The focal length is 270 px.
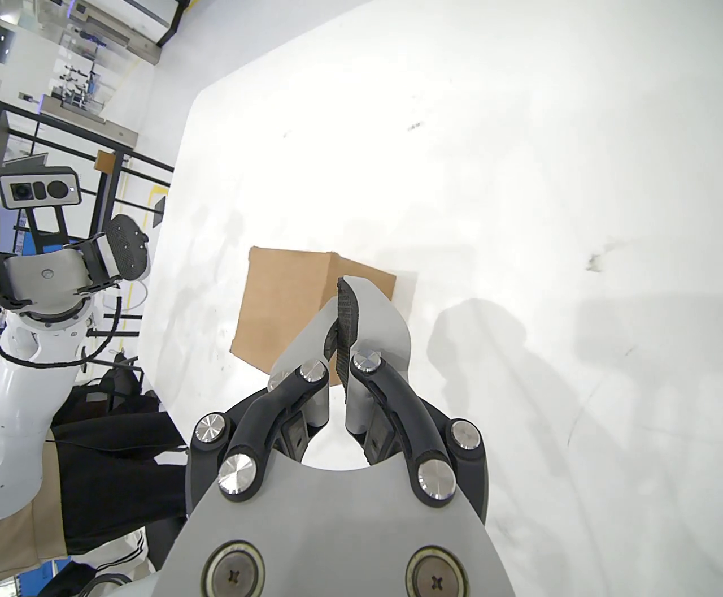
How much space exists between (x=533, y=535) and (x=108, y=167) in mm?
1376

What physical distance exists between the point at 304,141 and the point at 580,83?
10.12 inches

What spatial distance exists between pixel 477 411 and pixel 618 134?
183 millimetres

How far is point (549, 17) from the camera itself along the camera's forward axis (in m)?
0.16

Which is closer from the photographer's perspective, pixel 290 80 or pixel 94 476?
pixel 290 80

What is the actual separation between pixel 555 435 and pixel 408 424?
0.14 metres

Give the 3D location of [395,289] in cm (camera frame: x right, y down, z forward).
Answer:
(4.1, -0.1, 21.7)

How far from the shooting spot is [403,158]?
0.734ft

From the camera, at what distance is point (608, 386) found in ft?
0.42

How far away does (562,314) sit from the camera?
14.5 cm

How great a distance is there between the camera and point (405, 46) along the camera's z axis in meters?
0.23

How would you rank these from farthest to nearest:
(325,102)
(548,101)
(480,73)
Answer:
(325,102) → (480,73) → (548,101)

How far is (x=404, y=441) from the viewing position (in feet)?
0.21

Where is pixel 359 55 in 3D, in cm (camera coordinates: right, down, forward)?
(1.8, -24.5, 26.7)

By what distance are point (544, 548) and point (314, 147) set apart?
1.232ft

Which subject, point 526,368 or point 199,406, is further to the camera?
point 199,406

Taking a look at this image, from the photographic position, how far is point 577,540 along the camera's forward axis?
125mm

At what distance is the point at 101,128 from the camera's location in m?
2.55

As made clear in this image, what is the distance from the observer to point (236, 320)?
363 mm

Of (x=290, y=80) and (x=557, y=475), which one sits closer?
(x=557, y=475)

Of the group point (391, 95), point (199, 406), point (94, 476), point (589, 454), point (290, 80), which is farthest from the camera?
point (94, 476)

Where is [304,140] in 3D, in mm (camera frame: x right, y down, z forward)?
(-46, -175, 310)

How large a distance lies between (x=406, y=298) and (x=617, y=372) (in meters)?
0.13
